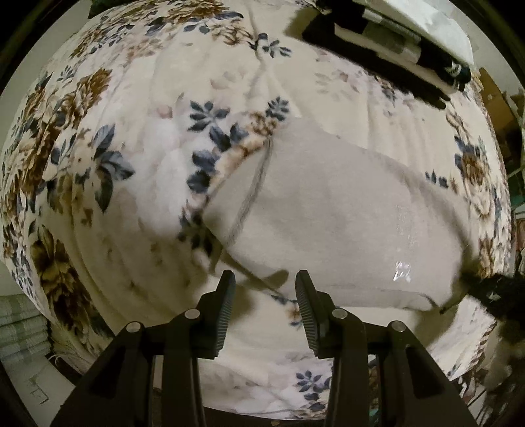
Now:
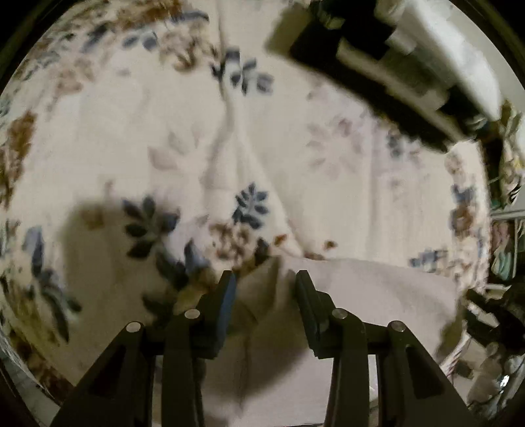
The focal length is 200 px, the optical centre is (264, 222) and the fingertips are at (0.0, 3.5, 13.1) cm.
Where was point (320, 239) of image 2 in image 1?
[328, 131]
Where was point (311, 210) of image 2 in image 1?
[320, 114]
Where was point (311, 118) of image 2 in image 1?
[318, 70]
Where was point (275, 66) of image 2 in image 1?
[292, 44]
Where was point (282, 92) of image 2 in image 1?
[297, 57]
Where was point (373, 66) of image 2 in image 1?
[360, 37]
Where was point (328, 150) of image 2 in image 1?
[331, 86]
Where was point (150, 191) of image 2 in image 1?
[209, 99]
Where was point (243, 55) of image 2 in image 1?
[270, 37]
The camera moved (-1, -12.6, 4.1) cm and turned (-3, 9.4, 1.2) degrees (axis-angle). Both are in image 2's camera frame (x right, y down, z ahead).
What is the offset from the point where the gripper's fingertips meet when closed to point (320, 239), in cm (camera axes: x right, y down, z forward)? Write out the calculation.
Match in image 1: (328, 131)
Lens distortion: too large to triangulate
Depth by eye ≈ 16.1 cm
Right of the camera ≈ 4.6 cm
Down from the camera ≈ 1.5 cm
Offset = (right, down, depth) - fingertips = (4.6, 1.5, 16.1) - (0.0, 3.5, 13.1) = (4.6, -2.0, 3.0) cm
Between the fingers? no
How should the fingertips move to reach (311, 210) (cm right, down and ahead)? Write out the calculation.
Match in image 1: (320, 114)
Lens distortion: too large to triangulate
Depth by eye ≈ 16.1 cm
Right of the camera = (x - centre x) × depth / focal length = (311 - 264) × 16.1 / 200 = 3.8 cm
Down from the camera = (y - centre y) × depth / focal length = (210 - 222) × 16.1 / 200 = -1.0 cm
Offset = (right, down, depth) - fingertips = (3.8, -1.0, 16.1) - (0.0, 3.5, 13.1) = (3.8, -4.5, 3.0) cm
Between the fingers? no
